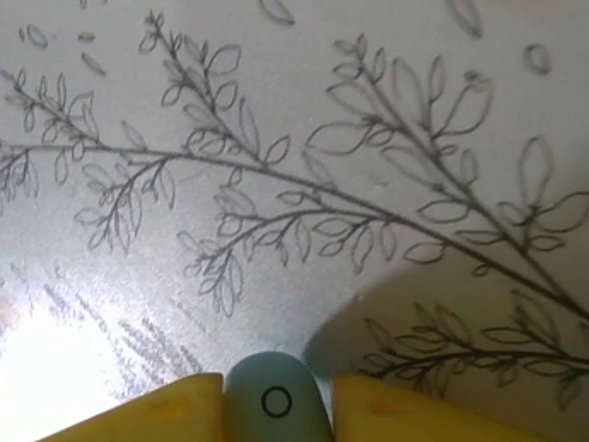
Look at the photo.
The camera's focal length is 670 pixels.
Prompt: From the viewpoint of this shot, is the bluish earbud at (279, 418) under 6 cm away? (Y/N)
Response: N

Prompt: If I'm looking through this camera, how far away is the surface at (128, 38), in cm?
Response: 9.8 cm

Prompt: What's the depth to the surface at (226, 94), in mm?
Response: 92 mm

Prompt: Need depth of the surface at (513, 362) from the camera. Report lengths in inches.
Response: 3.3 in

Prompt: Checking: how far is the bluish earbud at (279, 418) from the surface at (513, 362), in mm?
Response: 31 mm

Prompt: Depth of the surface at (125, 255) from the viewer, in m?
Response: 0.119 m

